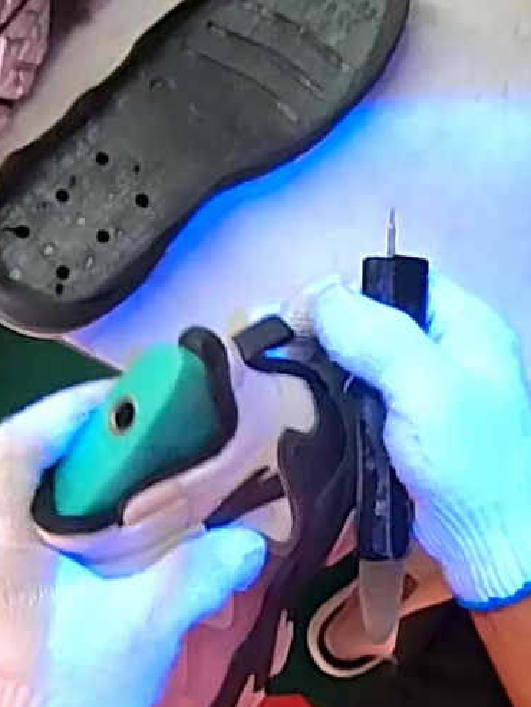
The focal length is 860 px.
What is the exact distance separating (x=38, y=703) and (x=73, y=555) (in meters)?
0.06

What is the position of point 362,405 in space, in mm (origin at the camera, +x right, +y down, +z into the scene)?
(41, 22, 371)

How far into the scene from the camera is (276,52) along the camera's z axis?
0.45m

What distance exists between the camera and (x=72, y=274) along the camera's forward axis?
1.385ft

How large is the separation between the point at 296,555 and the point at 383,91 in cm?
25.1

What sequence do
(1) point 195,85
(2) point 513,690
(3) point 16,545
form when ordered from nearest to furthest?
(3) point 16,545, (2) point 513,690, (1) point 195,85

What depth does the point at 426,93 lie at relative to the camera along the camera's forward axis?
467 mm

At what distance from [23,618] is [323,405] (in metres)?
0.15

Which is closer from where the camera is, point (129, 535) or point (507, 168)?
point (129, 535)

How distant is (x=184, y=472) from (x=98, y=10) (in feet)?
0.88

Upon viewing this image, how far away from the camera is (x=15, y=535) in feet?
1.06

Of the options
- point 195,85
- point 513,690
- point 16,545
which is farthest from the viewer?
point 195,85

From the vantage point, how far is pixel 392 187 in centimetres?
46.4

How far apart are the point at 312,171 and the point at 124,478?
0.693 feet

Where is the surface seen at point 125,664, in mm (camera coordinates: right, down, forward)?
(-53, 118, 323)

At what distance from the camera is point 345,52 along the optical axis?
0.45 meters

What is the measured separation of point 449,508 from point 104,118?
25.3cm

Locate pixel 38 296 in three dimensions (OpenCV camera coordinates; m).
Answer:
(-0.110, -0.028, 0.414)

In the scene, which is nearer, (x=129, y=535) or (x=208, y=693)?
(x=129, y=535)

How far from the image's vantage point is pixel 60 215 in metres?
0.42

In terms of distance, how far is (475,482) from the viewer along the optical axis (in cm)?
34.4

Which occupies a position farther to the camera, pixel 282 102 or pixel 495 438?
pixel 282 102

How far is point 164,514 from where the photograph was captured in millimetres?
340
